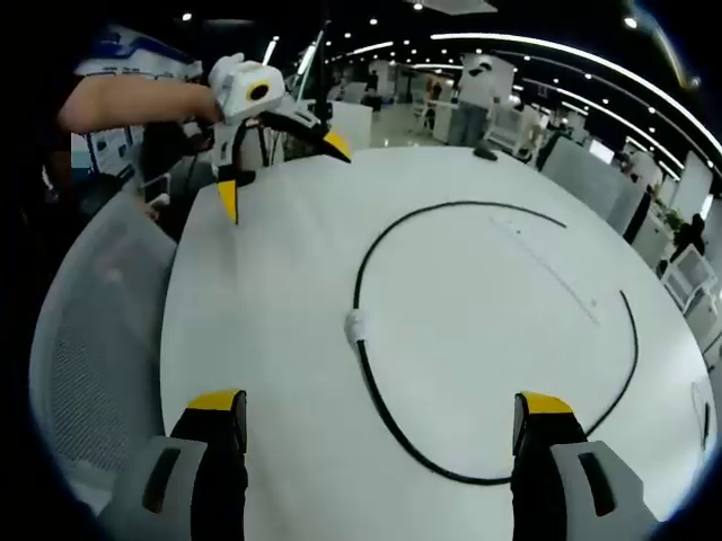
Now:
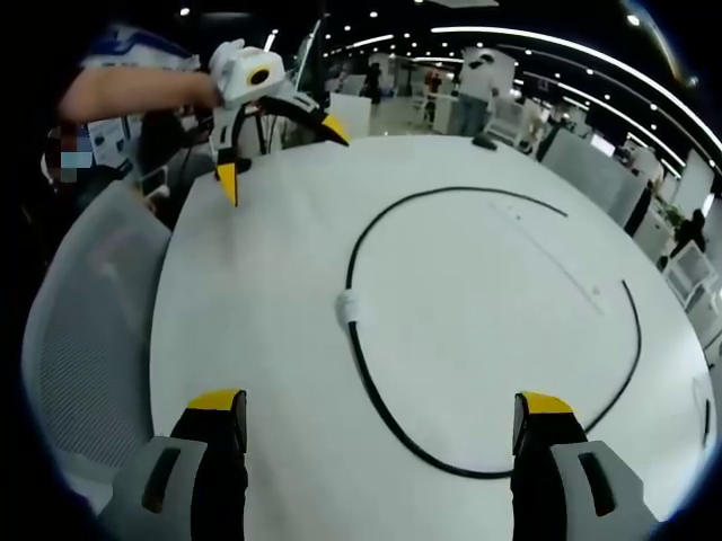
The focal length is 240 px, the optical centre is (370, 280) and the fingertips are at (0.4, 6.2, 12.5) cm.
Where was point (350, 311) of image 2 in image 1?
[358, 330]
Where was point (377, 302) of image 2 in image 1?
[383, 316]
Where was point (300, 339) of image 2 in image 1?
[309, 355]
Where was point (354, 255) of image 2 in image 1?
[361, 273]
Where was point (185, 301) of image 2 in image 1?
[192, 314]
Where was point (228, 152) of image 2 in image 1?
[229, 169]
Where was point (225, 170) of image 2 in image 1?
[225, 187]
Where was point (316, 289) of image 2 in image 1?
[324, 306]
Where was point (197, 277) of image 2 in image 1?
[204, 291]
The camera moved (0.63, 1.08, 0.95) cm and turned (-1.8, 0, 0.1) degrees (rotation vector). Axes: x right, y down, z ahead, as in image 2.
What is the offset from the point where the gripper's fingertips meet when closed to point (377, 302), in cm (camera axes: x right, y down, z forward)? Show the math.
Same point in image 1: (383, 316)
Lens distortion: small
Corrected for the turn = (383, 316) rotated by (1.8, 0, -0.1) degrees = (383, 308)
Disparity in x = 383 - 377 = 6 px, too small to triangulate
Depth ≈ 24.1 cm
Right of the camera = (x - centre x) × depth / focal length = (377 - 370) × 24.1 / 240 = 0.7 cm
Down from the camera = (y - centre y) × depth / focal length = (302 - 280) × 24.1 / 240 = 2.2 cm
Offset = (right, down, depth) - fingertips = (0.7, 2.2, 24.1) - (0.4, 6.2, 12.5) = (0.3, -4.0, 11.6) cm
Would closing now pinch that exact spot? no
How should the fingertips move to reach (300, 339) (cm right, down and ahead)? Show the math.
Same point in image 1: (309, 355)
Lens distortion: small
Corrected for the turn = (309, 355) rotated by (1.8, 0, -0.1) degrees = (310, 347)
Disparity in x = 310 - 300 = 10 px
Pixels from centre = 310 - 370 = -60 px
Depth = (focal length × move right - pixels from centre × move ahead) / disparity = (240 × 0.63 - (-60) × 0.95) / 10 = (151.2 - (-57)) / 10 = 208.2 / 10 = 20.8 cm
Right of the camera ≈ -6.4 cm
Down from the camera ≈ 5.5 cm
Offset = (right, down, depth) - fingertips = (-6.4, 5.5, 20.8) - (0.4, 6.2, 12.5) = (-6.8, -0.7, 8.3) cm
Would closing now pinch that exact spot? no
